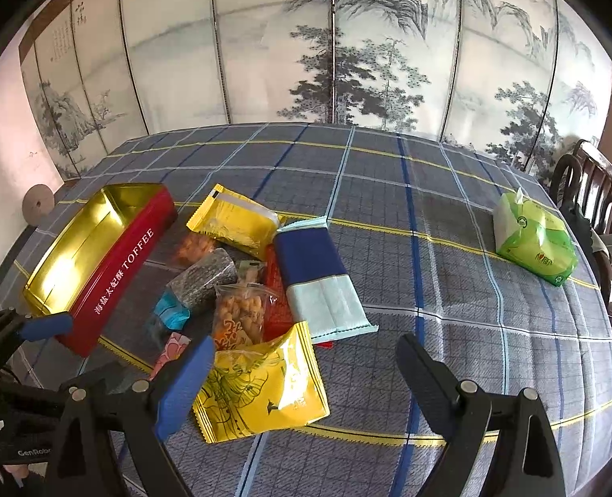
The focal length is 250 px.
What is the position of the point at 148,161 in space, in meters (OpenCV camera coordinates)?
(-0.361, -0.208, 0.458)

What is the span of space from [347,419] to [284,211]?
236mm

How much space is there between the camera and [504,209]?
24.6 cm

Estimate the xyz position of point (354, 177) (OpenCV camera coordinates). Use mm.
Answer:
(73, -106, 353)

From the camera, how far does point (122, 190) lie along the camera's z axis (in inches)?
11.92

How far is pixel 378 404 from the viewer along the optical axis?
14.9 cm

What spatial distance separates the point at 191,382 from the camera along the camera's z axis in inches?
3.08

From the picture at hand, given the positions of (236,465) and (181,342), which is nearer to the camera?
(236,465)

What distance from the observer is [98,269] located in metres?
0.180

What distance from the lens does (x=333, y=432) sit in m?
0.137

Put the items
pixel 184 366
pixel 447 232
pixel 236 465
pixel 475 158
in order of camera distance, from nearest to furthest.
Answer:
1. pixel 184 366
2. pixel 236 465
3. pixel 447 232
4. pixel 475 158

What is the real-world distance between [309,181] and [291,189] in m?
0.033

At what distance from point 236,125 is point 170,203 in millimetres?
370

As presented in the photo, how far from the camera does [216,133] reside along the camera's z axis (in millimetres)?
524

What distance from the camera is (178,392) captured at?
0.068 metres

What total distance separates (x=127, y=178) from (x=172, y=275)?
350 mm

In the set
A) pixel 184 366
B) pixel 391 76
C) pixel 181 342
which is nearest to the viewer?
pixel 184 366

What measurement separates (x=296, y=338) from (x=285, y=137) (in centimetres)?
43.2

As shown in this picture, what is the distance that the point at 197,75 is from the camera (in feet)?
2.737

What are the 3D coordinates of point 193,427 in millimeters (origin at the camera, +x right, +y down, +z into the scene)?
(-86, 134, 135)

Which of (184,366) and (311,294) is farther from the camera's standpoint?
(311,294)

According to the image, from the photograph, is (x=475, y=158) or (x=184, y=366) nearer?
(x=184, y=366)

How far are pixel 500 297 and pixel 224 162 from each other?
1.507ft
